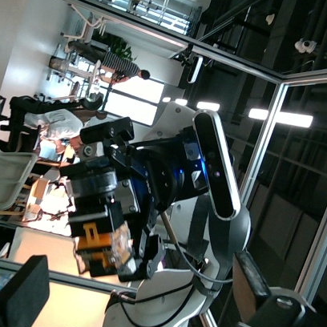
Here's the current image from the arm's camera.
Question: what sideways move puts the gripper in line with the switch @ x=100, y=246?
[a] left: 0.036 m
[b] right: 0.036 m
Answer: a

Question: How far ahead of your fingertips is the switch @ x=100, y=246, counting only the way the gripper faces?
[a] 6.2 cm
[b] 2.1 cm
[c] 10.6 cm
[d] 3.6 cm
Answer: a

